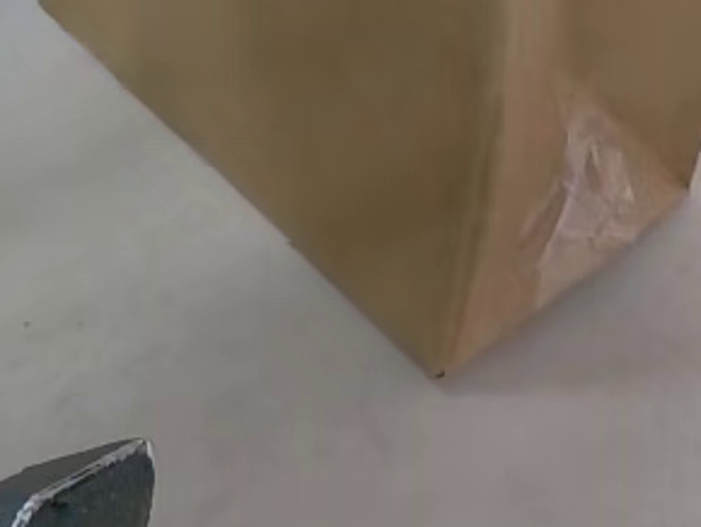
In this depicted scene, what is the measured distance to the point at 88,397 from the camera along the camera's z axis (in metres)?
0.229

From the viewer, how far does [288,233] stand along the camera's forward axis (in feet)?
0.844

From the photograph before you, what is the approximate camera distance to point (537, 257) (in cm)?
23.0

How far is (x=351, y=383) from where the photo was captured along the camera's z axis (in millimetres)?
226

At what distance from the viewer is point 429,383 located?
0.224 metres

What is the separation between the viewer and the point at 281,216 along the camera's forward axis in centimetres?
25.8

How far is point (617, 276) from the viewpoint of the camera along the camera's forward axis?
243 mm

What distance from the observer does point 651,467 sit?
0.674 ft
